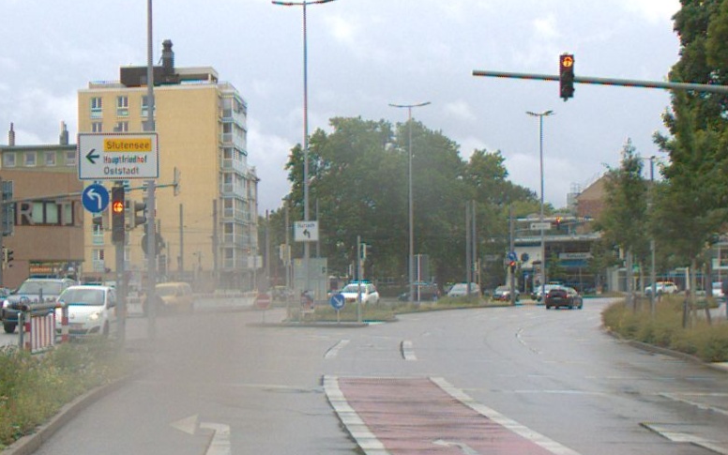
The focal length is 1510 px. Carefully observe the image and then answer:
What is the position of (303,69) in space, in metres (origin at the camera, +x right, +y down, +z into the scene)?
(-2.40, -5.89, 60.01)

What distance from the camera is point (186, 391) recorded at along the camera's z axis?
21.5 m

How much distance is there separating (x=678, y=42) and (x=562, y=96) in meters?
41.8

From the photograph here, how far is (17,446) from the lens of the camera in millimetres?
13005

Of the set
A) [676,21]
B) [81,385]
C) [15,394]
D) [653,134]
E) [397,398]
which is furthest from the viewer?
[676,21]

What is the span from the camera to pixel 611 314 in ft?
180

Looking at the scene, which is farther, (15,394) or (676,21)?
(676,21)

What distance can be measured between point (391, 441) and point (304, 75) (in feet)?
151

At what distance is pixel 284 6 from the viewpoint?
60.4 meters

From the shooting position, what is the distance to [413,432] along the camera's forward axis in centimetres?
1642

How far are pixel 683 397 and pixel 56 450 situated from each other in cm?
1155

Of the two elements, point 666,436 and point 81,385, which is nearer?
point 666,436

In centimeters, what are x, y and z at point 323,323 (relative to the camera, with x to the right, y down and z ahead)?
(-157, 352, 5851)

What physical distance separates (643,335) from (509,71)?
15237 mm

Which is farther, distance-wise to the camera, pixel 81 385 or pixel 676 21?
pixel 676 21

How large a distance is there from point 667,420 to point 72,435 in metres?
7.34

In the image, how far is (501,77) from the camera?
102 feet

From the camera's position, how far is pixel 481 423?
17721mm

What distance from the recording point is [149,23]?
129 feet

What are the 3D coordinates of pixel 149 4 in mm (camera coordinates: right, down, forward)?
(-5583, -5560, 39382)

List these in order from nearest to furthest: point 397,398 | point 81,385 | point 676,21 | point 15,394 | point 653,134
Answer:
point 15,394 → point 81,385 → point 397,398 → point 653,134 → point 676,21

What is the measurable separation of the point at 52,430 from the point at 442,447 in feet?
12.6

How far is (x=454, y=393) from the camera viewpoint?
22.5 meters
